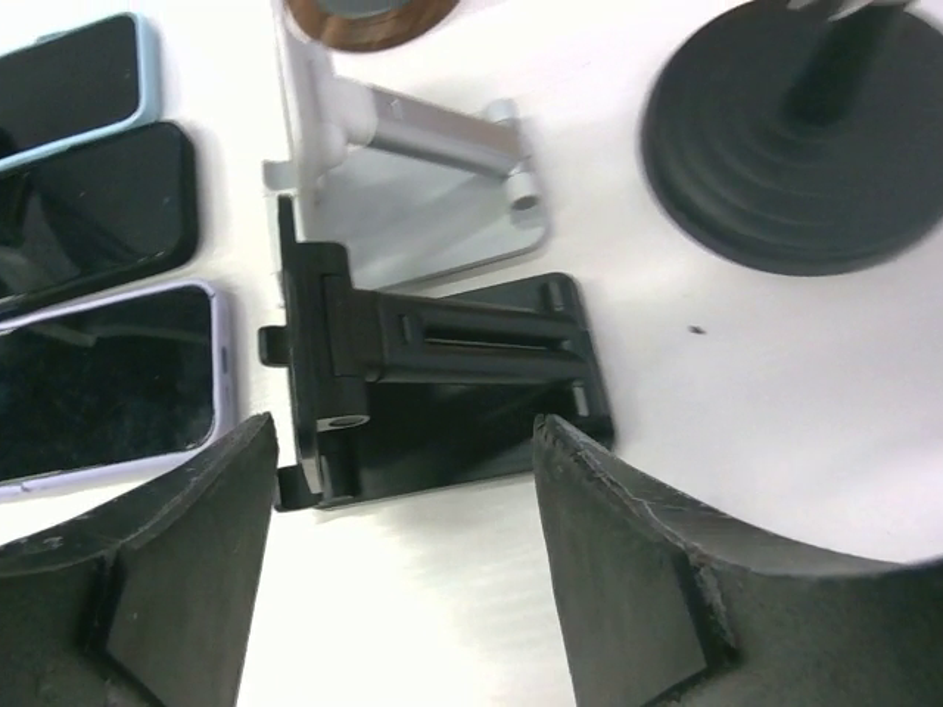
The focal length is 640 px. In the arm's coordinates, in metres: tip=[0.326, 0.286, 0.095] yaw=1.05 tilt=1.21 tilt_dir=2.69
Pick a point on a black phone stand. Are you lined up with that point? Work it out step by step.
Black phone stand: at (425, 376)
Spot straight below the gripper: (446, 470)
Offset right in the image ≈ 0.003 m
Offset up in the image ≈ 0.017 m
Image right, in the arm's axes = (cos(yaw), sin(yaw)) = (cos(1.05), sin(1.05)) = (0.498, 0.867)
Image up, in the arm's axes = (-sin(yaw), cos(yaw)) = (-0.867, 0.498)
Move = offset right × image right + offset up × image up = 0.003 × (0.498, 0.867) + 0.017 × (-0.867, 0.498) = (-0.013, 0.011) m
New position = tip + move = (0.326, 0.286) + (-0.013, 0.011) = (0.313, 0.297) m
Distance to move = √((-0.013)² + 0.011²) = 0.017 m
Lined up (within 0.02 m)? 0.017 < 0.02, so yes
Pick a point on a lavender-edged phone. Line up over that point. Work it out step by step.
Lavender-edged phone: at (72, 398)
Spot straight below the gripper: (446, 470)
Offset right in the image ≈ -0.154 m
Offset up in the image ≈ 0.034 m
Image right, in the arm's axes = (cos(yaw), sin(yaw)) = (cos(1.05), sin(1.05)) = (0.498, 0.867)
Image up, in the arm's axes = (-sin(yaw), cos(yaw)) = (-0.867, 0.498)
Move = offset right × image right + offset up × image up = -0.154 × (0.498, 0.867) + 0.034 × (-0.867, 0.498) = (-0.106, -0.117) m
New position = tip + move = (0.326, 0.286) + (-0.106, -0.117) = (0.220, 0.169) m
Distance to move = √((-0.106)² + (-0.117)²) = 0.158 m
Lined up to begin with (within 0.02 m)? 0.158 ≥ 0.02, so no
